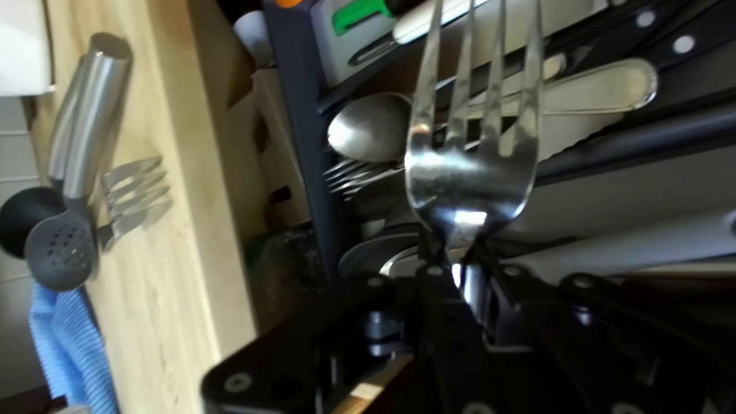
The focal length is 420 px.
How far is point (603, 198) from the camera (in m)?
0.247
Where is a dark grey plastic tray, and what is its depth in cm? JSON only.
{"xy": [296, 115], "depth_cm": 38.2}
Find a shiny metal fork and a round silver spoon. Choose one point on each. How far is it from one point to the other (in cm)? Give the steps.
Shiny metal fork: pixel (472, 179), depth ~ 13.8 cm
Round silver spoon: pixel (368, 127), depth ~ 32.6 cm
Offset in the image plane ~ 6.4 cm
Depth offset = 32.6 - 13.8 = 18.8 cm
Total distance = sqrt(offset in the image plane**2 + depth offset**2) = sqrt(6.4**2 + 18.8**2) = 19.9 cm
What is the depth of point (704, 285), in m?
0.198
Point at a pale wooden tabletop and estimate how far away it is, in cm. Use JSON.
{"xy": [146, 298], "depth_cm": 31.9}
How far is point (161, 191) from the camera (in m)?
0.252
